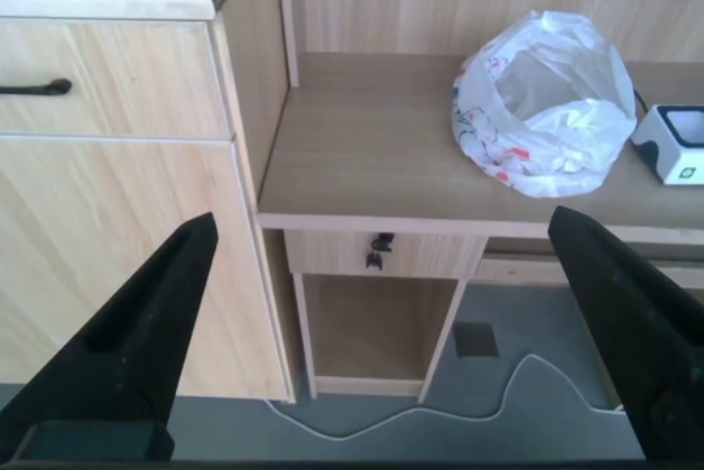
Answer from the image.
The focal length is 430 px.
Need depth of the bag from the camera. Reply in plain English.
Depth: 65.2 centimeters.
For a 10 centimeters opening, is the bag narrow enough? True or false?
False.
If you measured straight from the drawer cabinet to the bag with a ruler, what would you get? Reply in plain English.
I get 67.0 centimeters.
